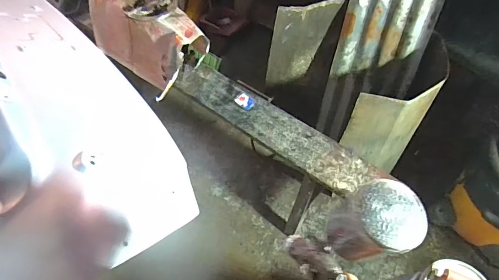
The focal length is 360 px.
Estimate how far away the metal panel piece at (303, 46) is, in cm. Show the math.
Edge pixels: (344, 0), (267, 84)
Actual size ≈ 50.1 cm
Size in the image = √((344 - 267)² + (84 - 0)²) = 114 px
Distance = focal length × actual size / size in the image = 360 × 50.1 / 114 = 158.2 cm
